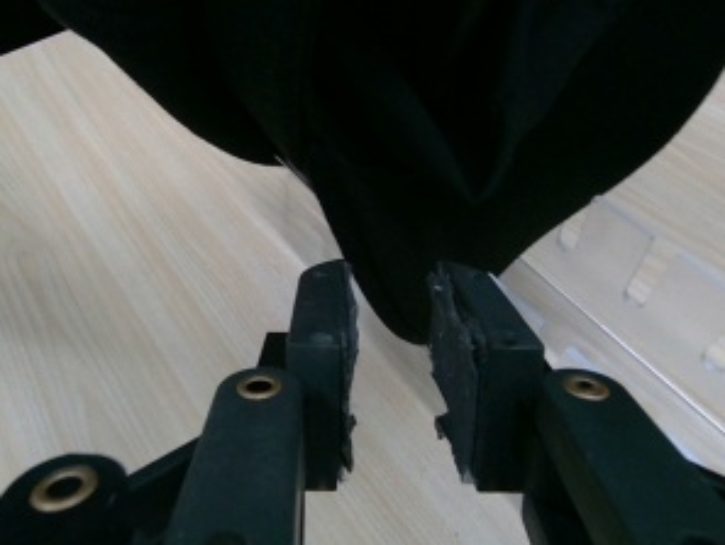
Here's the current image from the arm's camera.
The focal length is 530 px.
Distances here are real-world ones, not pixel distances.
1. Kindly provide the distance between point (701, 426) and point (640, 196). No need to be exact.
approx. 14 cm
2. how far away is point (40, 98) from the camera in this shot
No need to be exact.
approx. 36 cm
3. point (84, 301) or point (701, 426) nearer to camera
point (701, 426)
